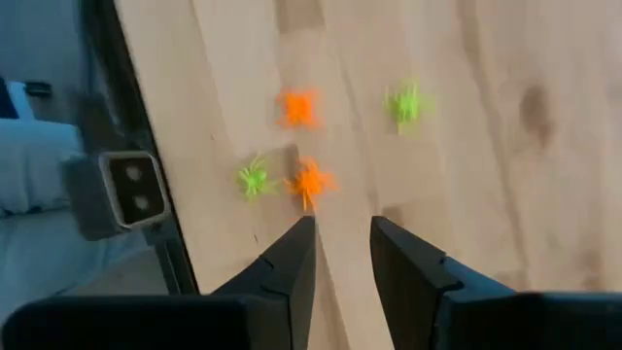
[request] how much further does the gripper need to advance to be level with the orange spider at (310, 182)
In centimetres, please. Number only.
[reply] 10
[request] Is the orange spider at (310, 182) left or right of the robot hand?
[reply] left
